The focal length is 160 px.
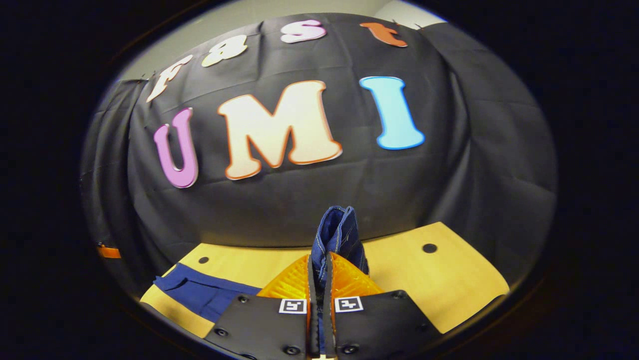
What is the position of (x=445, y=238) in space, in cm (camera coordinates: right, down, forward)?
(43.8, 21.6, 40.4)

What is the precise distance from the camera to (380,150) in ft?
1.438

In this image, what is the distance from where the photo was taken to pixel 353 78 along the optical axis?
15.77 inches

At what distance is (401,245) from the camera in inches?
17.61

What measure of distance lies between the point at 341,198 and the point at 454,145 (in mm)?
527

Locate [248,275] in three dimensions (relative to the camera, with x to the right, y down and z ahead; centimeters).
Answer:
(-22.1, 31.9, 38.2)

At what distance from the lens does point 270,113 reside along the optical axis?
0.404 metres

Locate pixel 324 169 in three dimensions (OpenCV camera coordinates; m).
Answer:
(0.010, -0.047, 0.442)

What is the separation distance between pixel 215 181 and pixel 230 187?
0.193 ft

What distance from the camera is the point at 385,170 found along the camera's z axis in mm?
451

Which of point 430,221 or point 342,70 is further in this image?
point 430,221

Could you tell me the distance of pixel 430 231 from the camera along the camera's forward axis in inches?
18.82

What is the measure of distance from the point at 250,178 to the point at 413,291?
556 mm

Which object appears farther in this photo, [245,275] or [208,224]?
[208,224]

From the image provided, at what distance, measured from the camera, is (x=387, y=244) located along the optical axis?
0.471 meters

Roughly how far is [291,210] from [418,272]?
42.2 centimetres

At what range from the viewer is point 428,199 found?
1.614 feet

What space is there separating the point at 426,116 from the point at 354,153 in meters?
0.325

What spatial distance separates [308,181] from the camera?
44.7 cm

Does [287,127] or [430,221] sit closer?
[287,127]

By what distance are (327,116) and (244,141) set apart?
0.828ft
